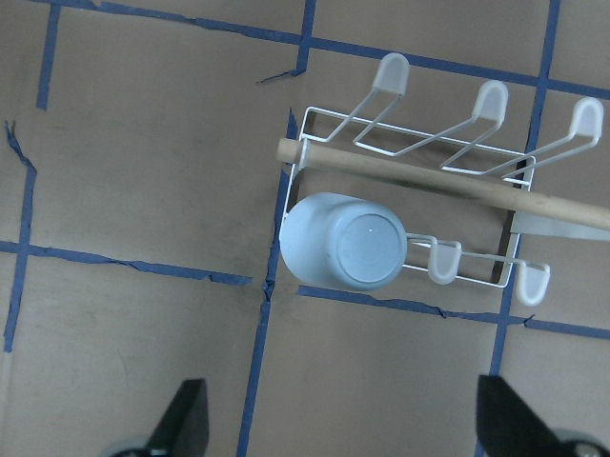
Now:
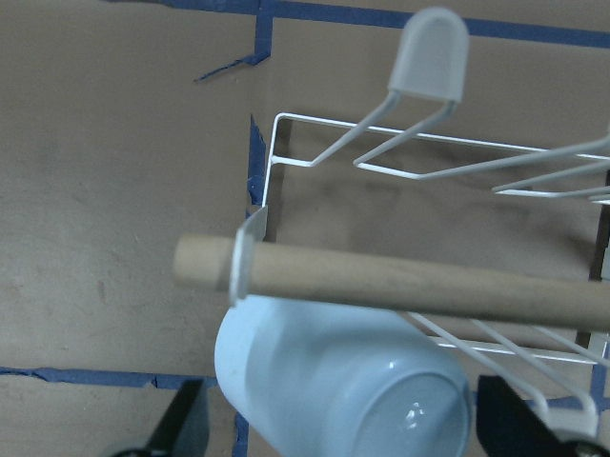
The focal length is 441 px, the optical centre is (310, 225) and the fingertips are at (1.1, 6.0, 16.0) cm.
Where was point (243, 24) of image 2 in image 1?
[290, 50]
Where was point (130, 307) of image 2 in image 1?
[200, 225]
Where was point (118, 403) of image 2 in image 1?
[184, 289]
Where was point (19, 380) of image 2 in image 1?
[120, 268]
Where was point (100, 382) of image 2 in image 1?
[174, 273]
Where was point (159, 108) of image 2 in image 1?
[232, 98]
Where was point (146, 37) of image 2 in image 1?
[228, 54]
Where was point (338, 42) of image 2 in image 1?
[349, 66]
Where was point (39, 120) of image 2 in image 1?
[155, 101]
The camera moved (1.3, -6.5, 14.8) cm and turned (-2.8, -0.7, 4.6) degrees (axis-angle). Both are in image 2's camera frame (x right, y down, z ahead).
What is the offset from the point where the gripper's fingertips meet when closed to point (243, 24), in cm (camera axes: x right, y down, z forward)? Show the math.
Match in image 1: (290, 50)
Lens distortion: small
Corrected for the turn = (290, 50) rotated by (2.8, 0.7, -4.6) degrees = (280, 27)
Disparity in x = 280 - 243 = 37 px
Pixels from centre = 280 - 310 = -30 px
Depth = (focal length * move right - pixels from centre * move ahead) / disparity = (441 * 1.3 - (-30) * 14.8) / 37 = (573.3 - (-444)) / 37 = 1017.3 / 37 = 27.5 cm
Right of the camera = (x - centre x) * depth / focal length = (243 - 310) * 27.5 / 441 = -4.2 cm
Down from the camera = (y - centre y) * depth / focal length = (24 - 225) * 27.5 / 441 = -12.5 cm
From the fingertips = (right, down, depth) - fingertips = (-4.2, -12.5, 27.5) - (1.1, 6.0, 16.0) = (-5.3, -18.5, 11.5) cm
Between the fingers? no
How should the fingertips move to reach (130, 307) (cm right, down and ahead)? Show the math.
Match in image 1: (200, 225)
Lens distortion: small
Corrected for the turn = (200, 225) rotated by (2.8, 0.7, -4.6) degrees = (205, 212)
Disparity in y = 212 - 307 = -95 px
Pixels from centre = 212 - 225 = -13 px
Depth = (focal length * move down - pixels from centre * move ahead) / disparity = (441 * (-6.5) - (-13) * 14.8) / (-95) = (-2866.5 - (-192.4)) / (-95) = -2674.1 / (-95) = 28.1 cm
Right of the camera = (x - centre x) * depth / focal length = (130 - 310) * 28.1 / 441 = -11.5 cm
Down from the camera = (y - centre y) * depth / focal length = (307 - 225) * 28.1 / 441 = 5.2 cm
From the fingertips = (right, down, depth) - fingertips = (-11.5, 5.2, 28.1) - (1.1, 6.0, 16.0) = (-12.6, -0.8, 12.1) cm
Between the fingers? no
